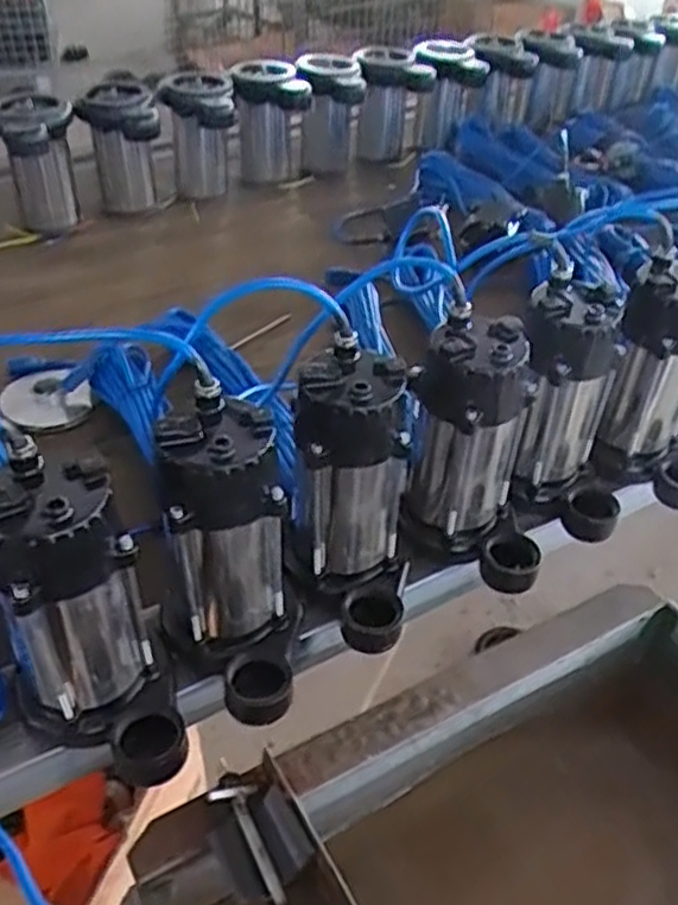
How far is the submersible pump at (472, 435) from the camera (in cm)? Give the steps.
Opposite edges: (483, 315), (490, 587)
Physical span ≈ 25.4 cm
Apparent span = √((490 - 483)² + (587 - 315)²) = 272 px
Focal length ≈ 830 px
Depth = focal length × physical span / apparent span = 830 × 25.4 / 272 = 77.5 cm
